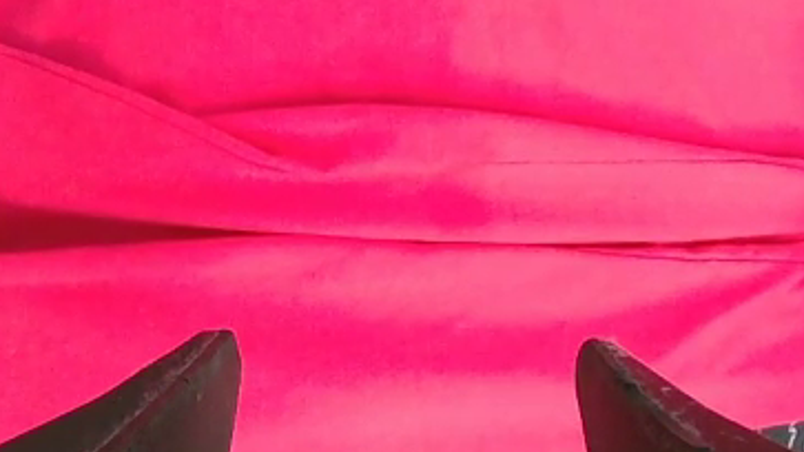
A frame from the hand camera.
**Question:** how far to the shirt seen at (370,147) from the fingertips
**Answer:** 13.1cm

